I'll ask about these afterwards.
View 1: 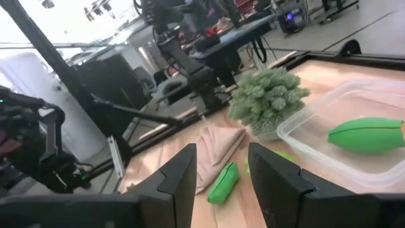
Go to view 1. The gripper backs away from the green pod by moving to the left.
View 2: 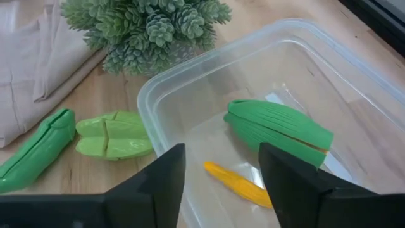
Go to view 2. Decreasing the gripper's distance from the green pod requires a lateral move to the left.
